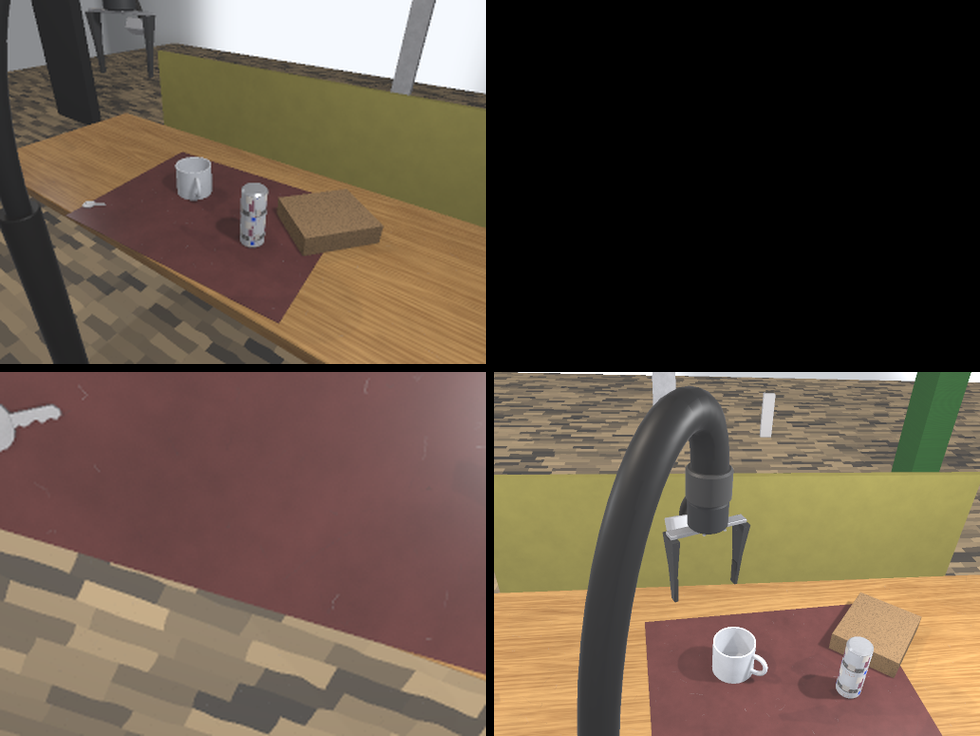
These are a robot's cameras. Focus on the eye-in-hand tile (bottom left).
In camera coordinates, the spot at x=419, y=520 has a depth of 430 millimetres.
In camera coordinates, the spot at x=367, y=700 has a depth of 1312 millimetres.
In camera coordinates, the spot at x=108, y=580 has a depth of 1179 millimetres.
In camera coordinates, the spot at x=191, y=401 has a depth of 392 millimetres.
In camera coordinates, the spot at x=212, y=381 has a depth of 387 millimetres.
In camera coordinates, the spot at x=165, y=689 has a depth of 1286 millimetres.
